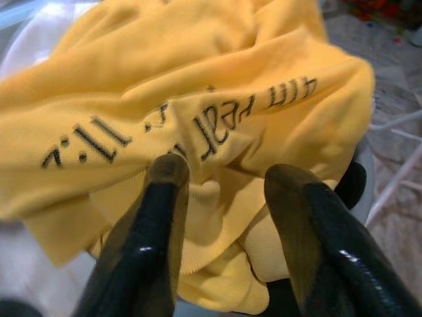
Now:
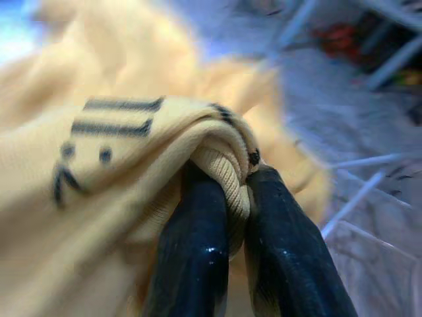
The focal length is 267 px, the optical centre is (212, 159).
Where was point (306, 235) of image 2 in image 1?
on the gripper
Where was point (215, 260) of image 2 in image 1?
on the gripper
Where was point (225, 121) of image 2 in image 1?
moved
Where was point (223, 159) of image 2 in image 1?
out of view
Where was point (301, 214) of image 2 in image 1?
on the gripper
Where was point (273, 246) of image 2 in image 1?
on the gripper
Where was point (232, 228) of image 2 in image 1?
on the gripper
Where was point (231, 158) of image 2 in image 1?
out of view
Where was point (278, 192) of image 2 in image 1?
on the gripper
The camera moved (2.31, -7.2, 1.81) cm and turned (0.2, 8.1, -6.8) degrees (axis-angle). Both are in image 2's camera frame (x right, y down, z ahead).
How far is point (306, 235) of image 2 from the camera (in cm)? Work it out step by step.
Match in image 1: it moves with the camera, so can't triangulate
Depth ≈ 6.0 cm
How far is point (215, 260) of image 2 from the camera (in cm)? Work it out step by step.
Match in image 1: it moves with the camera, so can't triangulate
Depth ≈ 5.6 cm
